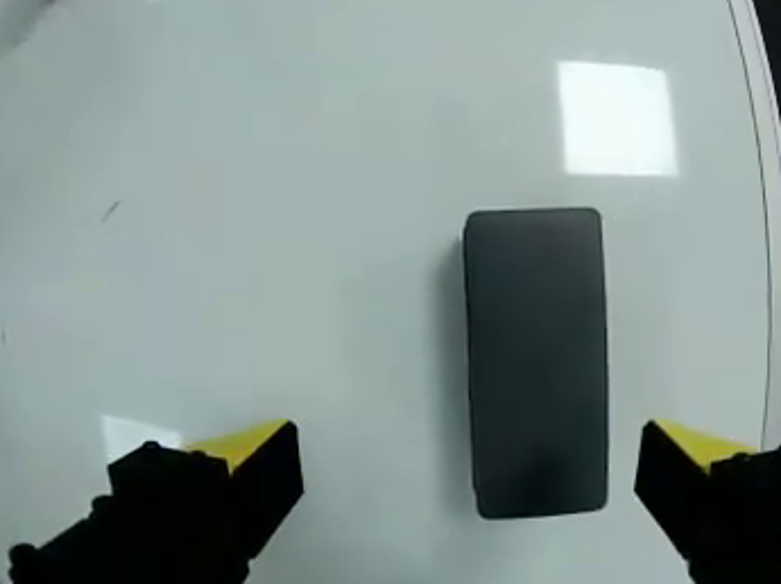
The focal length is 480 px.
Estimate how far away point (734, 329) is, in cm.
19.2
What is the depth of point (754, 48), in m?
0.204
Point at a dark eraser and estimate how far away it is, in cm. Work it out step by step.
Position in the image: (537, 361)
Endpoints: (467, 366), (607, 360)
Span in the image = √((607 − 467)² + (366 − 360)²) = 140 px
Physical span ≈ 4.7 cm
Depth = focal length × physical span / span in the image = 480 × 4.7 / 140 = 16.1 cm
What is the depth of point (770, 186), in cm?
19.8
